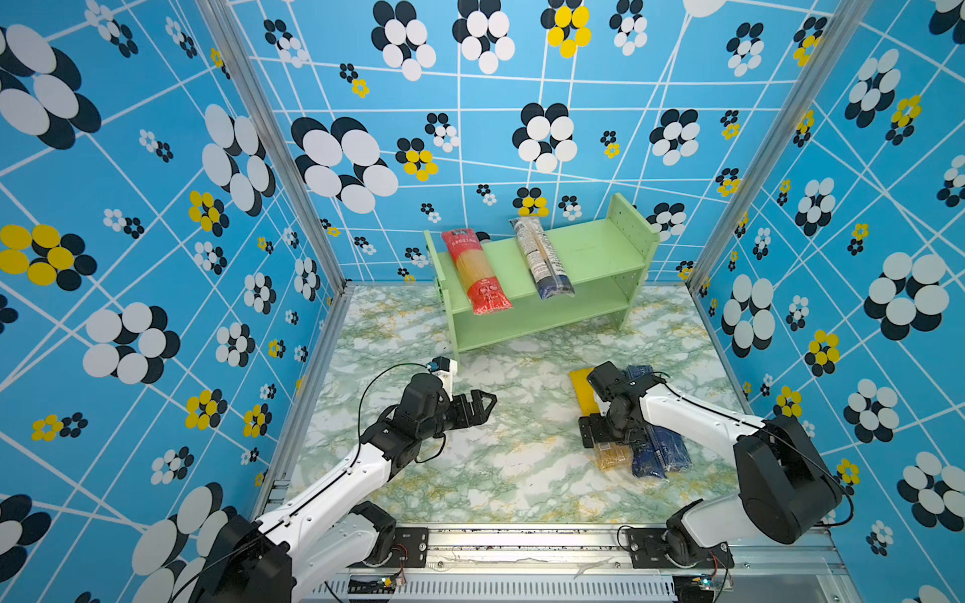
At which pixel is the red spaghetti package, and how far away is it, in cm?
(487, 293), 76.8 cm
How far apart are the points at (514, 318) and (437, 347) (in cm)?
25.8
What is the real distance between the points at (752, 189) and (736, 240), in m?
0.148
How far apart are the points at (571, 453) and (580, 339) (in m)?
0.339
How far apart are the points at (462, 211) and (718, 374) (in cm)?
84.8
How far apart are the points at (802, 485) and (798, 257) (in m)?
0.615
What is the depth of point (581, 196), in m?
1.034
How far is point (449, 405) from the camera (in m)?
0.724
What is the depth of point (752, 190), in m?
0.958
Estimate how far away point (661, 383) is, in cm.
63.8
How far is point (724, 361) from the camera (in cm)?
109.0
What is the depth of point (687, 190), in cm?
100.7
